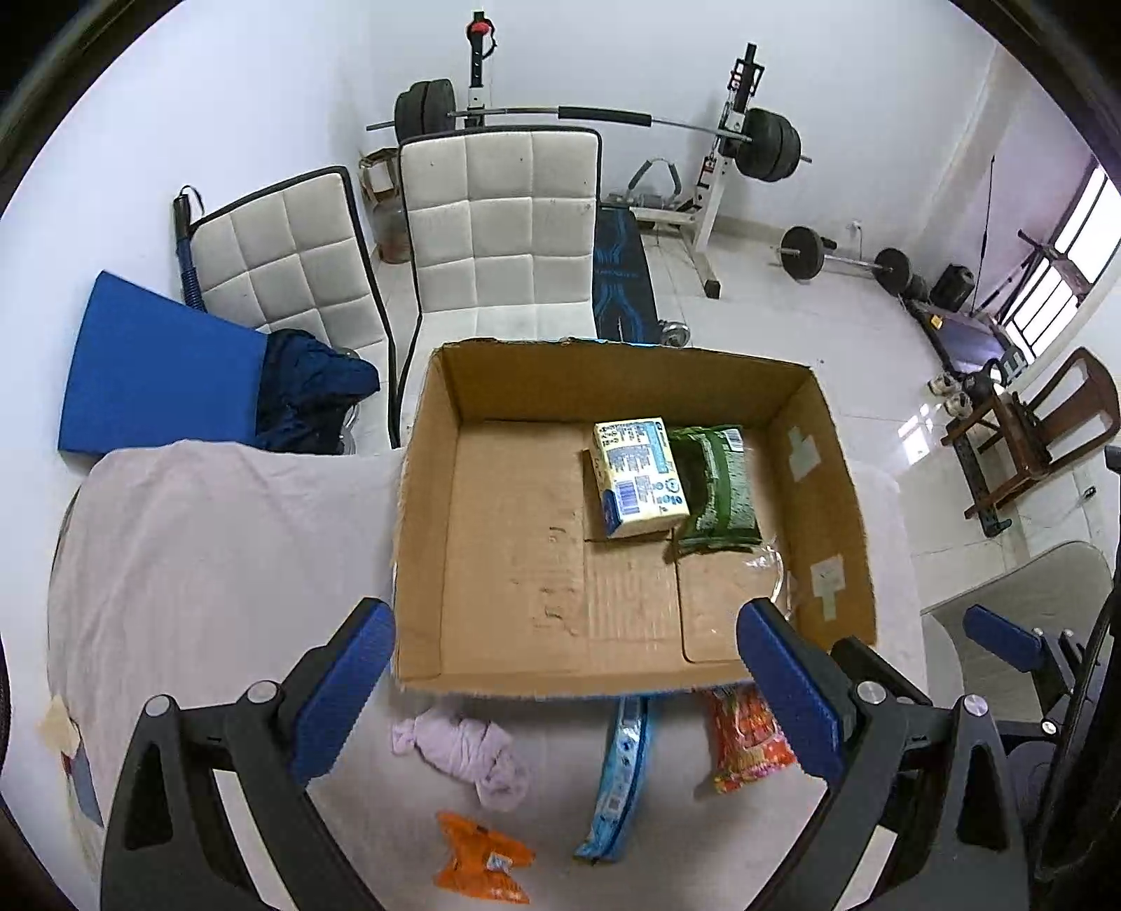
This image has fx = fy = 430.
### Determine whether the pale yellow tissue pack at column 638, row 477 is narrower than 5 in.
yes

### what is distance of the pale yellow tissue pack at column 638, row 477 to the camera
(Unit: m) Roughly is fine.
0.34 m

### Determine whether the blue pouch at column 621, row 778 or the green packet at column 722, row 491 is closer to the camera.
the blue pouch

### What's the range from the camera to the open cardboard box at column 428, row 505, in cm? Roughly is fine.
30 cm

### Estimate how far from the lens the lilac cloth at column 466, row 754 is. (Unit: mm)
274 mm

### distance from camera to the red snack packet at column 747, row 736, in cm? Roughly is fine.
27 cm

